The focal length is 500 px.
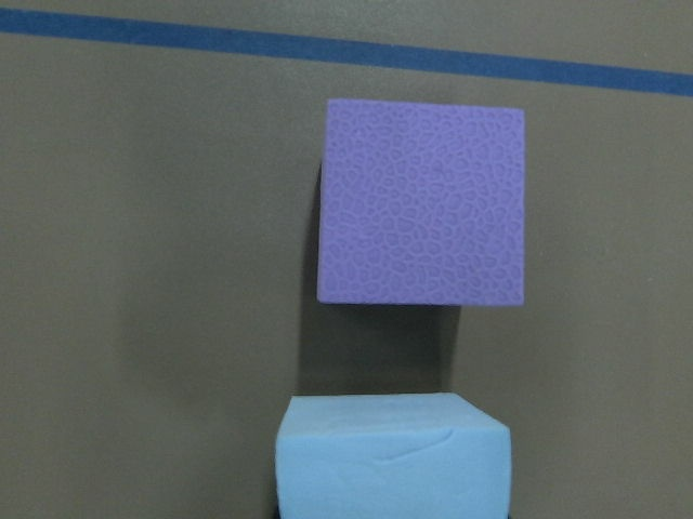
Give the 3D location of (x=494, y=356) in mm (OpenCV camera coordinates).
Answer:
(62, 41, 210)

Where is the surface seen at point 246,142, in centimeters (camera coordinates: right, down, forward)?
(-4.1, -4.7, 20.5)

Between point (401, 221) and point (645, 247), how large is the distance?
0.14 metres

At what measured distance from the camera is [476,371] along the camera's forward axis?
20.9cm

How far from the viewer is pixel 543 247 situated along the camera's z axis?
21.4 cm

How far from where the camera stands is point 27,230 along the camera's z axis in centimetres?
19.6

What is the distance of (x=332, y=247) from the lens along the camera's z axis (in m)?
0.15

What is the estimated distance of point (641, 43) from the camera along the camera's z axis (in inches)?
8.76

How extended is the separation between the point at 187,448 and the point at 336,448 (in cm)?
9.6

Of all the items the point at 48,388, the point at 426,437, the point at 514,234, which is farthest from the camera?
the point at 48,388

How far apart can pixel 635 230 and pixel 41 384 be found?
0.25 meters

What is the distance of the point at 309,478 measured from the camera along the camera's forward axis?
12.5 cm

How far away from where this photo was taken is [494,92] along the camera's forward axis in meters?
0.22

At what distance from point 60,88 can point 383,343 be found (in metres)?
0.17

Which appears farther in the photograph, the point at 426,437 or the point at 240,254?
the point at 240,254

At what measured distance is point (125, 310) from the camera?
0.20m

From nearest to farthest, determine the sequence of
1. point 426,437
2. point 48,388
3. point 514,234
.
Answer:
point 426,437
point 514,234
point 48,388

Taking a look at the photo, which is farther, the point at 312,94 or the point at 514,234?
the point at 312,94

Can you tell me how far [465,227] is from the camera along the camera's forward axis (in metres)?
0.15

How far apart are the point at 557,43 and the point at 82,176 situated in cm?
20.8

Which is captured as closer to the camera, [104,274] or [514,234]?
[514,234]

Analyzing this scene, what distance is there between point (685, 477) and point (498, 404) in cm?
9.0

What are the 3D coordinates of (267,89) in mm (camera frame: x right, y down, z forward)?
(-33, -70, 207)
